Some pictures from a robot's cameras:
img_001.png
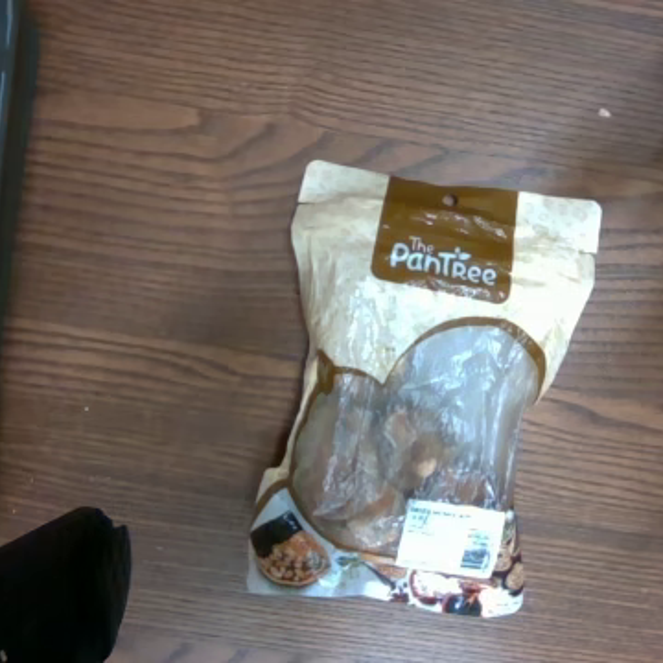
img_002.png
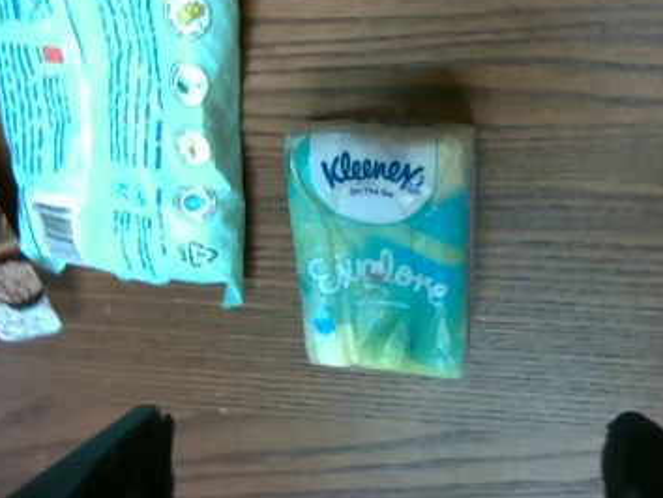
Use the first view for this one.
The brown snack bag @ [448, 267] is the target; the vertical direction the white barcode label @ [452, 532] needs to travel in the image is up.
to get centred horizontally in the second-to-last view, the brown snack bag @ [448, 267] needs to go left.
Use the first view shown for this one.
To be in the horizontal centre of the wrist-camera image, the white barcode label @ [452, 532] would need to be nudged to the left.
